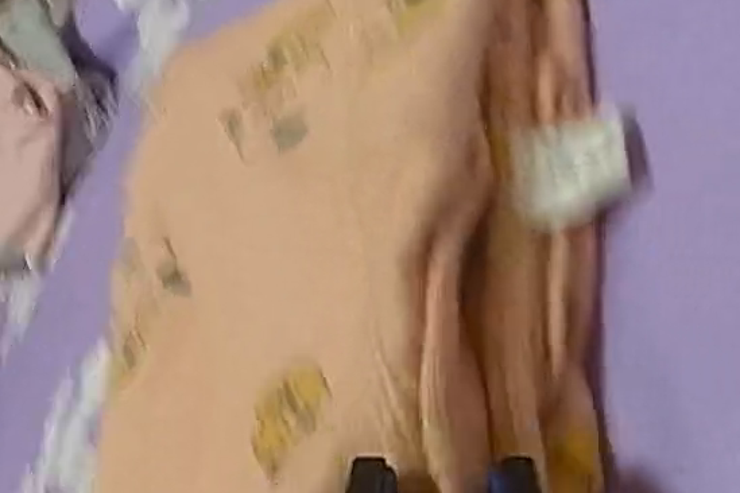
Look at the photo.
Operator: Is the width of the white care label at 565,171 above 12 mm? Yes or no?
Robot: yes
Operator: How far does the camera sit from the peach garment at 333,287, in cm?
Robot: 15.8
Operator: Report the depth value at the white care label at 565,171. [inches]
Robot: 6.2
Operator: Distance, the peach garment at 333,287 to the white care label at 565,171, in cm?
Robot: 4.9
